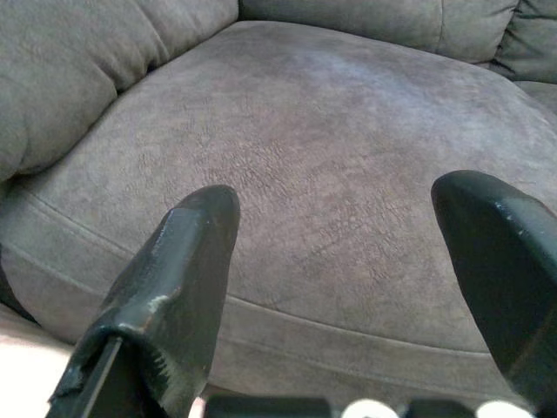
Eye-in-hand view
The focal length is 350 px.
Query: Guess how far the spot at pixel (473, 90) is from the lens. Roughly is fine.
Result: 0.41 m
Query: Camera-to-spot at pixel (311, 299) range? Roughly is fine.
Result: 0.24 m
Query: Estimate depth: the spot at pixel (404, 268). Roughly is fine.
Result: 0.24 m
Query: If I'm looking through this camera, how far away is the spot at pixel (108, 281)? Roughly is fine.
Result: 0.25 m
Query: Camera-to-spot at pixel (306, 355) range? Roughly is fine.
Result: 0.26 m
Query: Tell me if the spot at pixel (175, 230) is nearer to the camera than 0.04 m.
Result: no
